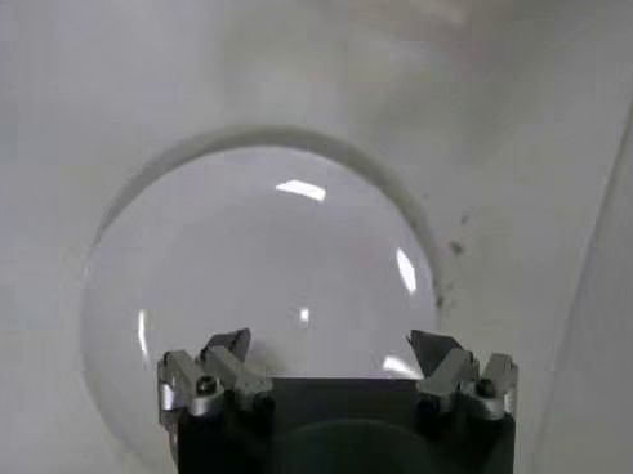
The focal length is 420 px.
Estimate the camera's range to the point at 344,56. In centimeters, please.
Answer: 39.3 cm
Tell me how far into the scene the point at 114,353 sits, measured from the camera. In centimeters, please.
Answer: 37.3 cm
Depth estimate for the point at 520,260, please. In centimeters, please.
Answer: 44.0 cm
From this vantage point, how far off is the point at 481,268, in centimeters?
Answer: 43.4 cm
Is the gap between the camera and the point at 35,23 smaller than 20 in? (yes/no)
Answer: yes
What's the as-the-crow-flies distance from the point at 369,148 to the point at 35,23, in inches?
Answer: 12.1 in
